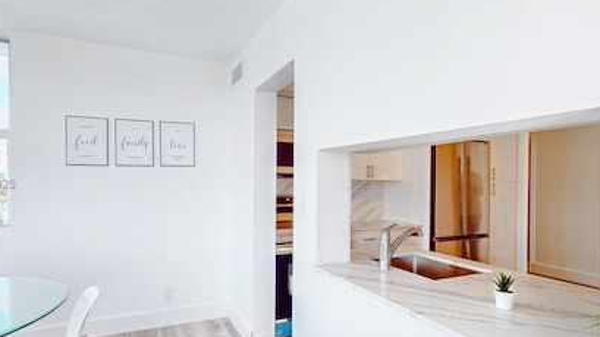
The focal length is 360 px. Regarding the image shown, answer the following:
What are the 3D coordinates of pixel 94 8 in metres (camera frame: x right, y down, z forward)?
(-1.37, -1.06, 2.42)

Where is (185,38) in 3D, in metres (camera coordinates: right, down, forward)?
(-0.93, -1.04, 2.93)

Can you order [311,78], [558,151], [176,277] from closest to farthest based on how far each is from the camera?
1. [311,78]
2. [176,277]
3. [558,151]

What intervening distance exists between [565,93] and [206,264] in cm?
320

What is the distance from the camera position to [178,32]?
282 centimetres

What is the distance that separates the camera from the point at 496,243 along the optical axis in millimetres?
3846

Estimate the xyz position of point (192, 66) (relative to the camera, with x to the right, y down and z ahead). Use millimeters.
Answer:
(-1011, -946, 3393)

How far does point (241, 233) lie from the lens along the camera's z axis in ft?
10.3

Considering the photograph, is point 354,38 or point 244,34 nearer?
point 354,38

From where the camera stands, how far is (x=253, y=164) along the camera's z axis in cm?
289

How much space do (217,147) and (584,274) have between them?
444 cm

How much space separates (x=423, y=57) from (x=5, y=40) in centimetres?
336

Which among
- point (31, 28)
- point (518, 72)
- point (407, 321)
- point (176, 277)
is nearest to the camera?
point (518, 72)

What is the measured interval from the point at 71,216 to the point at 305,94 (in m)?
2.30

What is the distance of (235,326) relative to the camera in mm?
3180

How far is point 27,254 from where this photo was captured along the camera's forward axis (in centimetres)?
278

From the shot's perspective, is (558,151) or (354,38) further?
(558,151)

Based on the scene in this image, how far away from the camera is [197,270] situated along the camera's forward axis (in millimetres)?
3363

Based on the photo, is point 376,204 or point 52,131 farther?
point 376,204

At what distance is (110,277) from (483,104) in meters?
3.18

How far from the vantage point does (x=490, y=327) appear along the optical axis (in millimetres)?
1044

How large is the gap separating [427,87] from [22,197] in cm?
309

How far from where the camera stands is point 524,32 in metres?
0.89
